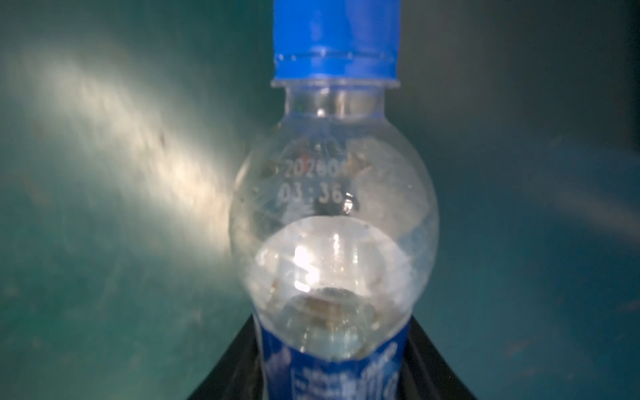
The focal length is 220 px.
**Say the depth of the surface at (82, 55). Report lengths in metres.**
Approximately 0.071m.

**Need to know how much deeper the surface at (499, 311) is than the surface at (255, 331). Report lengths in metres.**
Around 0.091m, I think.

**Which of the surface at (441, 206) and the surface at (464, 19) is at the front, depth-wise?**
It's the surface at (464, 19).

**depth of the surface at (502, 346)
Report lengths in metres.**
It's 0.182m away.

